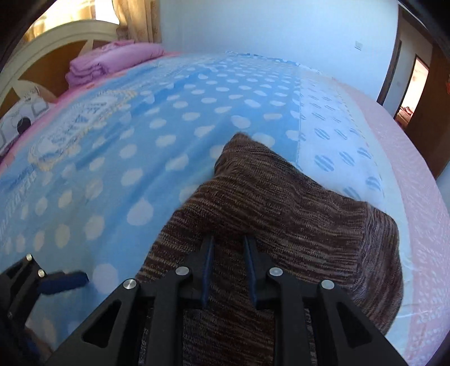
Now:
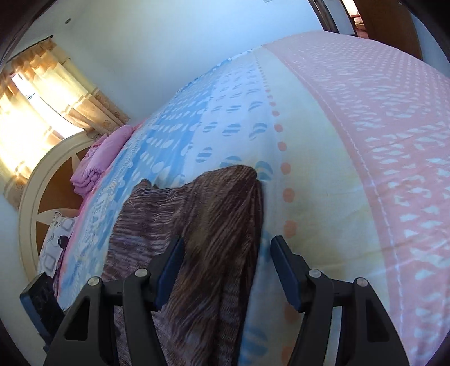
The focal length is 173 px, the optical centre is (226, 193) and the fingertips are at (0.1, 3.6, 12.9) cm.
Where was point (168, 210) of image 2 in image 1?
[325, 214]
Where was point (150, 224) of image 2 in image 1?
[296, 221]
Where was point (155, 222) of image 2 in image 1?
[306, 221]
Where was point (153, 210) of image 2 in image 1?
[298, 201]
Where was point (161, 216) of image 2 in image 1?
[317, 218]
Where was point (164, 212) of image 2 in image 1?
[320, 215]
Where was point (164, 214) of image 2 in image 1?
[320, 217]
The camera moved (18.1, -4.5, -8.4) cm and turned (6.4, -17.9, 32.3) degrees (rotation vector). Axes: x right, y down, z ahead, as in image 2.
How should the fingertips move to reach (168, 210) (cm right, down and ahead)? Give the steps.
In image 1: (325, 214)
Lens distortion: too large to triangulate
Depth ~ 17.0 cm
Right of the camera ~ -6.0 cm
Down from the camera ~ 1.7 cm
From the fingertips = (right, down, depth) - fingertips = (-6.0, 1.7, 17.0) - (0.1, 3.6, 12.9) = (-6.1, -1.9, 4.1) cm
Between the fingers? no
